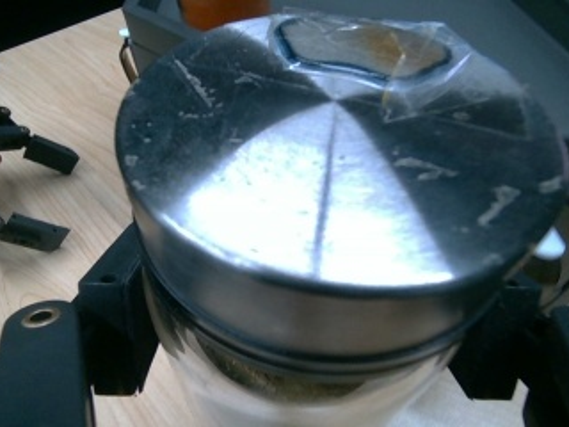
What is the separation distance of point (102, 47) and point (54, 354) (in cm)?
52.4

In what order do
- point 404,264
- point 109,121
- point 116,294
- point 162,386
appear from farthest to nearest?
point 109,121 → point 162,386 → point 116,294 → point 404,264

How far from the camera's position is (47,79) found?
1.383ft

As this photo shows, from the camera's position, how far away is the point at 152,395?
19.9cm

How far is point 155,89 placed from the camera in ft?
0.196

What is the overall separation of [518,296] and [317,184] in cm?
4.7

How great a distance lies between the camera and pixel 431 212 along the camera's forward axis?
0.049 m

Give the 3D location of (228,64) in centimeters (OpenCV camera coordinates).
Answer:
(-0.9, -2.5, 6.4)

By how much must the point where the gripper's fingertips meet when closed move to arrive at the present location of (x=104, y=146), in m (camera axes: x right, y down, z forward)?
(-0.165, -0.068, 0.228)

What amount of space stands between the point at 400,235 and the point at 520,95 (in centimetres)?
3.6

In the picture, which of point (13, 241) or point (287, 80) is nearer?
point (287, 80)

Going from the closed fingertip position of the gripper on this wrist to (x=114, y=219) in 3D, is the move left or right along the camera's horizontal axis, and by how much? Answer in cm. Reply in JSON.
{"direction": "left", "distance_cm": 12.8}

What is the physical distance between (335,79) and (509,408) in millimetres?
205

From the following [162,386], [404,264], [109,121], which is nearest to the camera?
[404,264]

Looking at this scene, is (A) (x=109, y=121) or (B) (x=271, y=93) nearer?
(B) (x=271, y=93)

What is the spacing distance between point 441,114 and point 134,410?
0.670 ft

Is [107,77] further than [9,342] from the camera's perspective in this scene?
Yes

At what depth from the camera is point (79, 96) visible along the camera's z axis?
0.398 metres

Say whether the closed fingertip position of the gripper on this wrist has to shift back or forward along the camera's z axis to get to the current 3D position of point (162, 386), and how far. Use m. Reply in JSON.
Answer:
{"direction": "forward", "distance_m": 0.089}

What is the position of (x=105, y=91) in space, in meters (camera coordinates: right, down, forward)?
(-0.194, -0.133, 0.405)

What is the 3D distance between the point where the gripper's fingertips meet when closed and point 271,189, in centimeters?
6.4

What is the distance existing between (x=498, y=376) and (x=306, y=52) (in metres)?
0.070

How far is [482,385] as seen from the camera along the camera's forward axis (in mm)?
76

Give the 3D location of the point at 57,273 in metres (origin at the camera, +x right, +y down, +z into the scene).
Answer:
(-0.152, 0.040, 0.248)

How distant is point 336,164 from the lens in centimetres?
5.3

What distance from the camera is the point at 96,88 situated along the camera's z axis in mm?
409

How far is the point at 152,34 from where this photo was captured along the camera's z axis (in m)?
0.213
